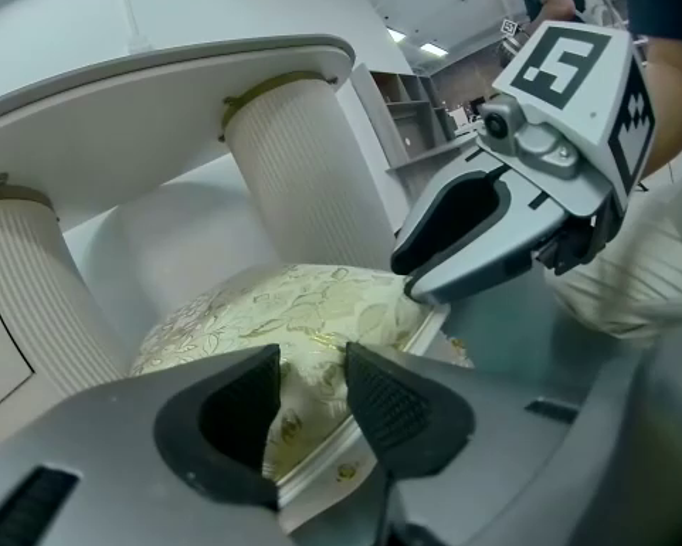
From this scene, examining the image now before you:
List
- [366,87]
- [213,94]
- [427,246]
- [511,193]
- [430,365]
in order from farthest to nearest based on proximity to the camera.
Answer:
1. [366,87]
2. [213,94]
3. [427,246]
4. [511,193]
5. [430,365]

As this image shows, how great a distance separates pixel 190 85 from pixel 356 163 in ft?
0.924

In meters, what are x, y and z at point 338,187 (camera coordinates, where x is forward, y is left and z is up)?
(0.330, 0.003, 0.138)

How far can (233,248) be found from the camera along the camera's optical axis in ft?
2.035

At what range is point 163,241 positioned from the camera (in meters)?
0.486

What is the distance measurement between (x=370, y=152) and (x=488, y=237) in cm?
104.2

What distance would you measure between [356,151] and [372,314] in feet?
1.019

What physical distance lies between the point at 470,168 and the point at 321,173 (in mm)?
235

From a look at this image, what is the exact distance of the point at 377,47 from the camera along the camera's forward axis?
2.987 feet

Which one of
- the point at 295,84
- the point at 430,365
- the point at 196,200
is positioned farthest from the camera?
the point at 196,200

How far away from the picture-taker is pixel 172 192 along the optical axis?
47.5cm

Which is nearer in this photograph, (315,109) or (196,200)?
(315,109)

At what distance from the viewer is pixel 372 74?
0.895 metres

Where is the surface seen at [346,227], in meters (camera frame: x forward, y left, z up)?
(0.359, -0.010, 0.077)

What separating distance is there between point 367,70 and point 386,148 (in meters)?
0.464

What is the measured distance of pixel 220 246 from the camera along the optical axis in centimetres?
59.3

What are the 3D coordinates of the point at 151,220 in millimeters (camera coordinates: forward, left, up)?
(452, 533, 133)

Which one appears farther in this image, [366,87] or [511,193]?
[366,87]

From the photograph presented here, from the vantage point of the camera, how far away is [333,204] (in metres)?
0.340

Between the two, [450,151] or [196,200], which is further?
[450,151]

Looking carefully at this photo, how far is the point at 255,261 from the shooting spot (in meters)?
0.676

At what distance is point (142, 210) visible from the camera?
16.97 inches

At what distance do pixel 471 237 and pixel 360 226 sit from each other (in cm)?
25.6
